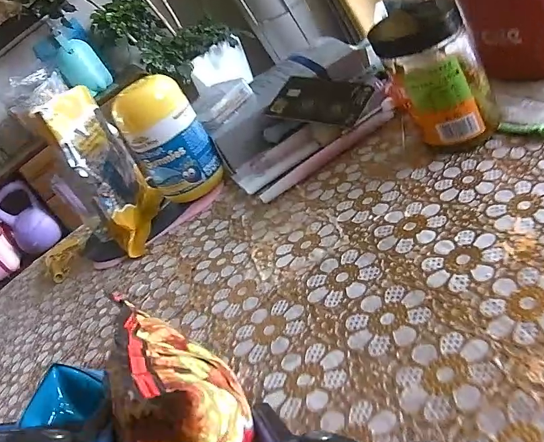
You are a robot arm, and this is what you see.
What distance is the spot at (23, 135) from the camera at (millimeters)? That's 1696 millimeters.
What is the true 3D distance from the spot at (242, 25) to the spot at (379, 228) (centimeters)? My estimate is 151.5 centimeters.
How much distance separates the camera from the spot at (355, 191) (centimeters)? About 32.7 centimeters.
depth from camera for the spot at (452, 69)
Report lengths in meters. Around 0.272 meters.
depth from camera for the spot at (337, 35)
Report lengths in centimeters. Around 150.4 centimeters.
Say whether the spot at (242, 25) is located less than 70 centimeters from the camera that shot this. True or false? false
